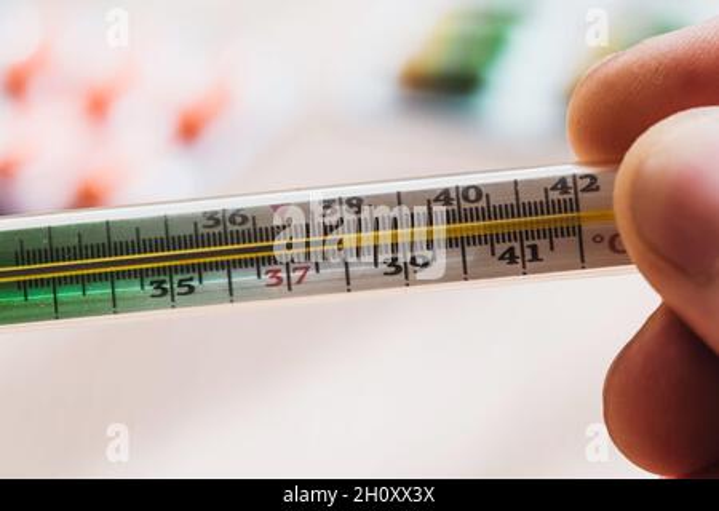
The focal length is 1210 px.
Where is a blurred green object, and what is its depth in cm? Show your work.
Position in the image: (459, 51)
Edge pixels: (408, 88), (513, 11)
Span in the image = √((513 − 408)² + (88 − 11)²) = 130 px
Real span ≈ 1.9 cm
Depth = focal length × real span ÷ span in the image = 1210 × 1.9 ÷ 130 = 17.7 cm
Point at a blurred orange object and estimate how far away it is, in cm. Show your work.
Position in the image: (200, 114)
Edge pixels: (178, 138), (224, 87)
Span in the image = √((224 − 178)² + (138 − 87)²) = 69 px
Real span ≈ 1.0 cm
Depth = focal length × real span ÷ span in the image = 1210 × 1.0 ÷ 69 = 17.5 cm
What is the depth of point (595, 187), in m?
0.134
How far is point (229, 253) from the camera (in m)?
0.135
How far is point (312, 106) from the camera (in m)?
0.181
